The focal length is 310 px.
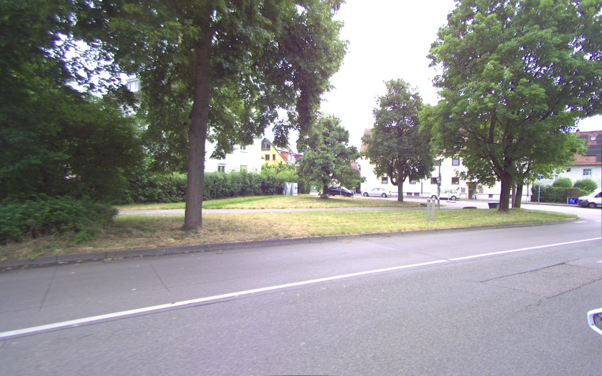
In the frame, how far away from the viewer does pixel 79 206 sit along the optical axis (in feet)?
22.7

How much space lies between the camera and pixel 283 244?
28.9ft

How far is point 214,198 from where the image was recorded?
24211mm

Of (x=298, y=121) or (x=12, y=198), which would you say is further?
(x=298, y=121)

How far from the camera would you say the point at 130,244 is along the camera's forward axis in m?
7.30

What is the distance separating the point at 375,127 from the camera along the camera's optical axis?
97.4ft

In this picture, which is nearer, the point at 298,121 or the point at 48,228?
the point at 48,228

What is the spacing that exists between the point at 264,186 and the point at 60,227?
25618 millimetres

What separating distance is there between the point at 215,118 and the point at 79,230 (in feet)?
16.9

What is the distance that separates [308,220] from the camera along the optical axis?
520 inches

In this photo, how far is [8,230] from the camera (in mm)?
6226

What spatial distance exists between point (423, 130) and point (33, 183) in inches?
883

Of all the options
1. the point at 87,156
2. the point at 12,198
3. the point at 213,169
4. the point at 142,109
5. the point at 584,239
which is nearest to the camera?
the point at 12,198

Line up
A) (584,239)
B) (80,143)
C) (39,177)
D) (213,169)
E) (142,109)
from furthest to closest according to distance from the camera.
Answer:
(213,169) → (584,239) → (142,109) → (80,143) → (39,177)

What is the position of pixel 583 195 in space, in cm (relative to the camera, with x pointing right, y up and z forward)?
(3432, -55, 3784)

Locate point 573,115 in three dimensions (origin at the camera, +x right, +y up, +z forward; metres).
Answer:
(16.04, 4.27, 18.33)

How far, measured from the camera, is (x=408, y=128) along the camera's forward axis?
28.3 meters

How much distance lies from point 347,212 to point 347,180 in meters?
11.4

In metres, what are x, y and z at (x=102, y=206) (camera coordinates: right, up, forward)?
(-5.04, -0.39, 7.72)

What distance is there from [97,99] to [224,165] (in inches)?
840

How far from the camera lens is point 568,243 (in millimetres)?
9751

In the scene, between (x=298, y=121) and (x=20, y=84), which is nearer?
(x=20, y=84)

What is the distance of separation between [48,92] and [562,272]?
12945 mm
